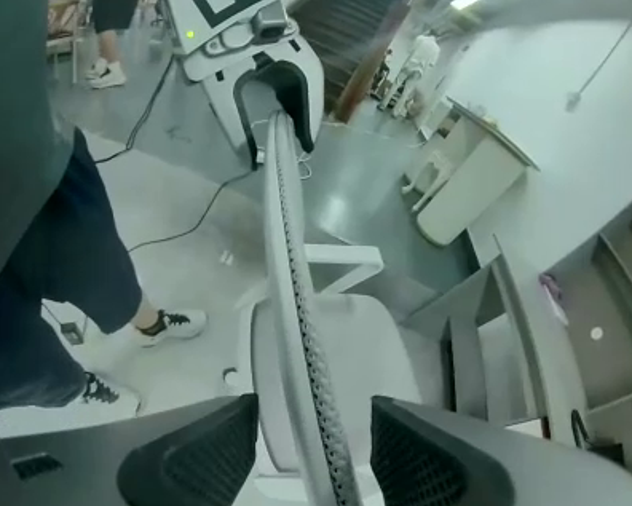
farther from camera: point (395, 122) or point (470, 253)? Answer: Point (395, 122) lies farther out.
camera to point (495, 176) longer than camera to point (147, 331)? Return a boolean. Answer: True
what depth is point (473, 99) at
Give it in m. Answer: It's 2.42 m away.
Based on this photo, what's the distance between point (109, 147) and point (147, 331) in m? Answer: approx 1.16 m
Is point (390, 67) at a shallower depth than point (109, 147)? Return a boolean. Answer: False
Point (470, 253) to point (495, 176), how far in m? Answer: roughly 0.63 m
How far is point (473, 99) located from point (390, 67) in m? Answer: The distance is about 1.83 m.
